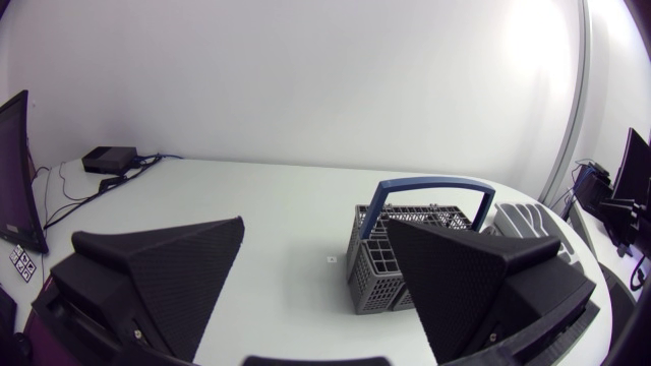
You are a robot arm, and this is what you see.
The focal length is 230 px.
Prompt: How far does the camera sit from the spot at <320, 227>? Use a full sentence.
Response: The range from the camera to the spot at <320, 227> is 49.5 cm.

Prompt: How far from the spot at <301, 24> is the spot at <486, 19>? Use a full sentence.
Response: Measured in 3D, the distance from the spot at <486, 19> to the spot at <301, 24> is 65.0 cm.

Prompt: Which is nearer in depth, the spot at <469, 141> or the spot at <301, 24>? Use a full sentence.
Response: Comparing the spot at <469, 141> and the spot at <301, 24>, the smaller distance from the camera belongs to the spot at <301, 24>.

